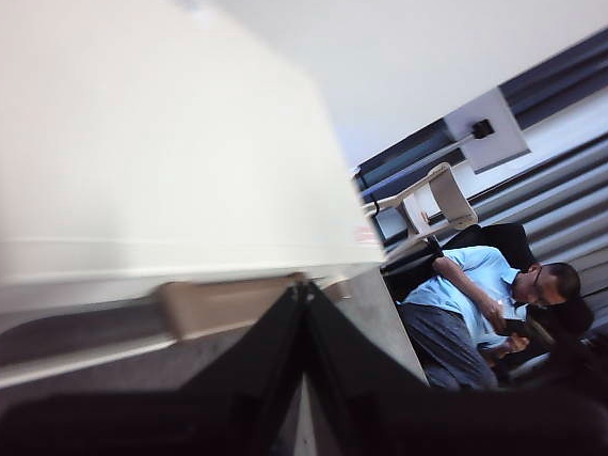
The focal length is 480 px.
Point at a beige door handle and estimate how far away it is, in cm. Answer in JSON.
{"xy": [224, 304], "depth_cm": 23.8}
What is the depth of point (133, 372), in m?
0.407
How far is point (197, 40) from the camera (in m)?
0.321
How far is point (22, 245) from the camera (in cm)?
15.6
